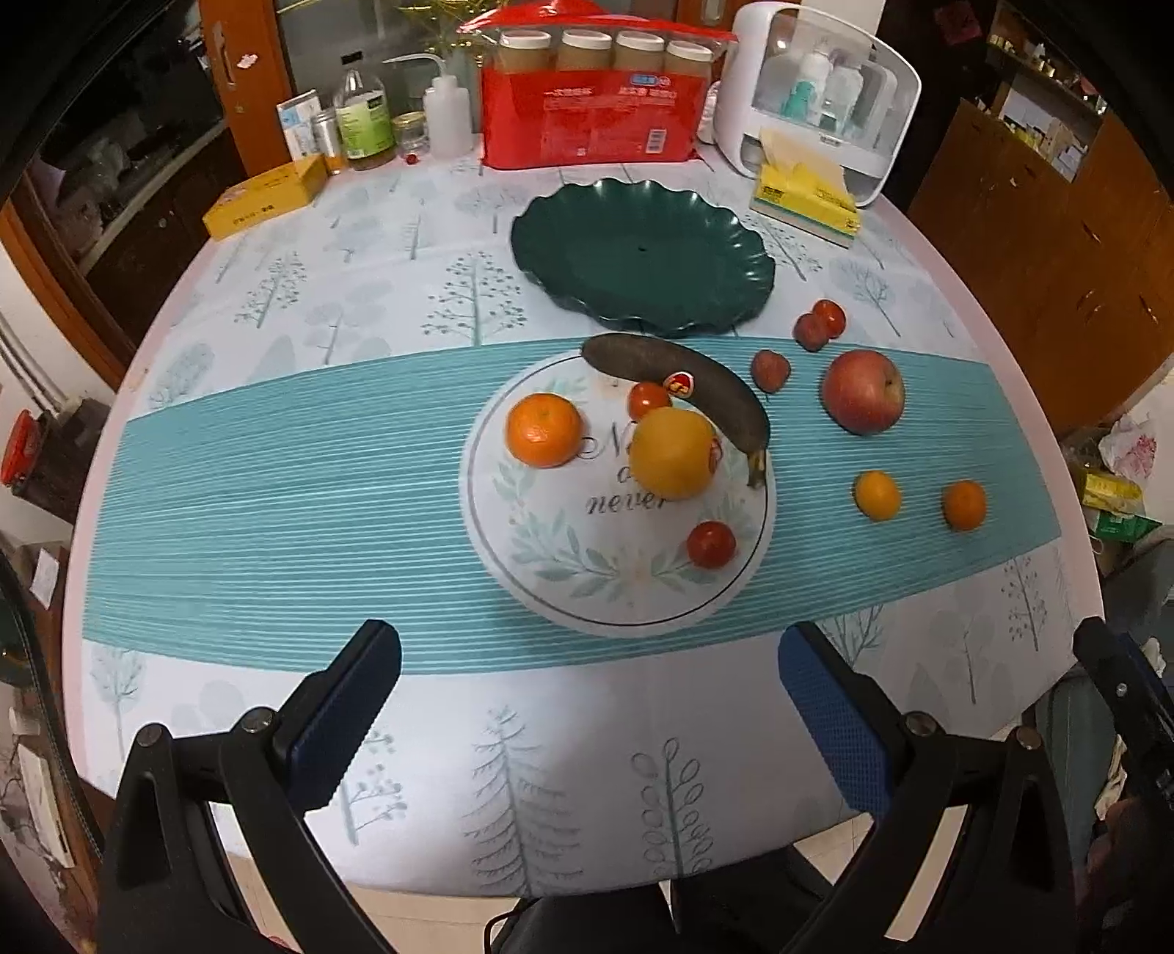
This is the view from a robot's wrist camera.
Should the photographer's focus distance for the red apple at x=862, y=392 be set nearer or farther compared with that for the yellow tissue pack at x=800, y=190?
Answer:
nearer
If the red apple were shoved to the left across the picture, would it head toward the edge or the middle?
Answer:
the middle
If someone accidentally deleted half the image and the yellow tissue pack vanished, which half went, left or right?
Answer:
right
